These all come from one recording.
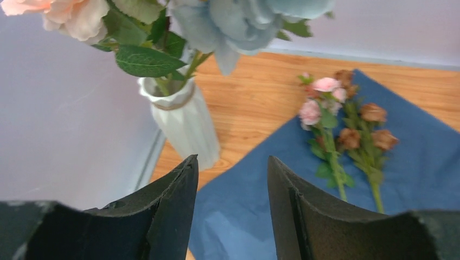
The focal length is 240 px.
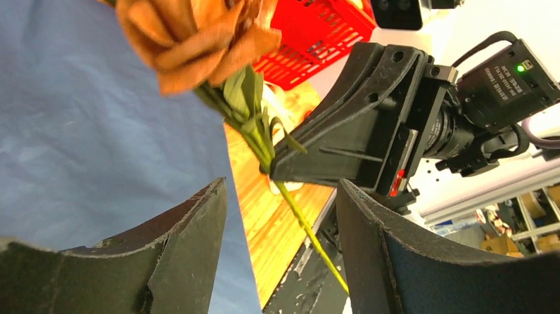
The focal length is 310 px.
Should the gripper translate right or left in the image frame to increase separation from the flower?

right

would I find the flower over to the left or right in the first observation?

right

